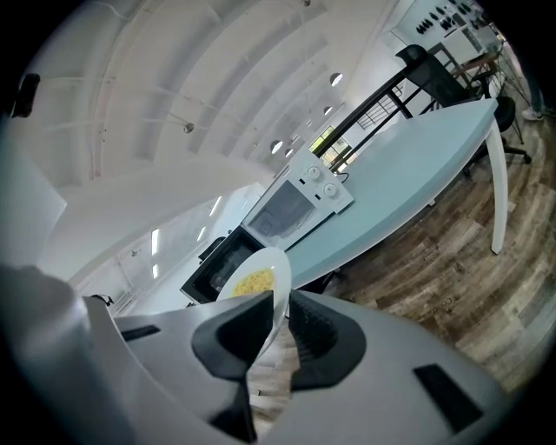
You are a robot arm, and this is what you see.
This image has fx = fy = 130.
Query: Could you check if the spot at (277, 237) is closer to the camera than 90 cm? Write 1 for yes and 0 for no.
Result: 1
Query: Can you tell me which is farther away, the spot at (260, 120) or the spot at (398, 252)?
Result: The spot at (260, 120).
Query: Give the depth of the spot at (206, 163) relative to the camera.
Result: 318.3 cm.
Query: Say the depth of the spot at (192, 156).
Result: 288.2 cm.
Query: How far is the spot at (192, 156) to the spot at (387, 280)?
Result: 437.5 cm.
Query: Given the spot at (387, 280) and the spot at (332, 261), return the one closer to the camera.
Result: The spot at (332, 261).
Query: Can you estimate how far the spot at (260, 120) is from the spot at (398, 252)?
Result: 491.5 cm.
